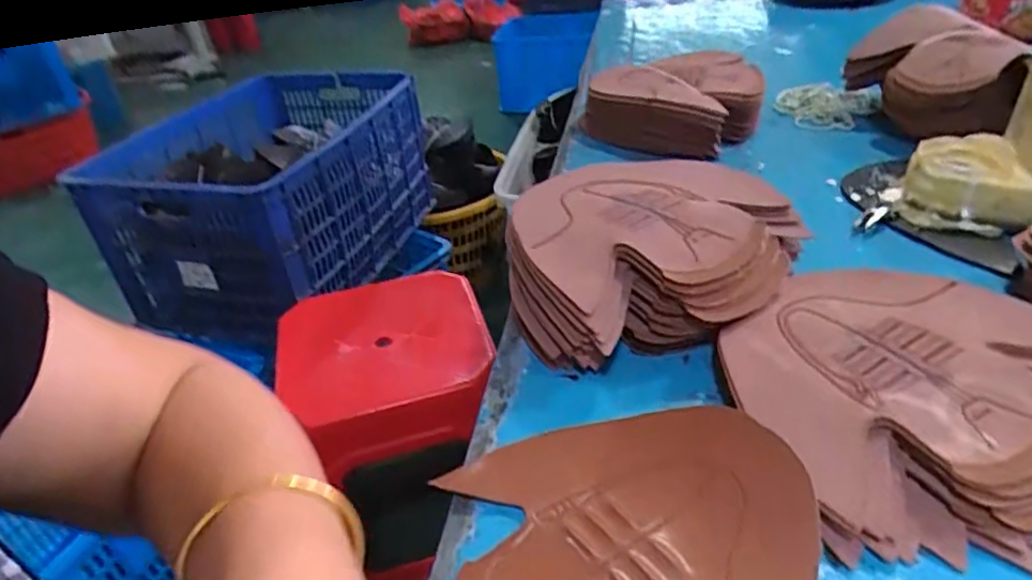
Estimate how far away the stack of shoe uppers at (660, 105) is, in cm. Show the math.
Endpoints: (587, 93), (760, 109)
Real span ≈ 20.0 cm
Apparent span = √((760 - 587)² + (109 - 93)²) = 174 px
Focal length ≈ 660 px
Depth = focal length × real span / apparent span = 660 × 20.0 / 174 = 75.9 cm
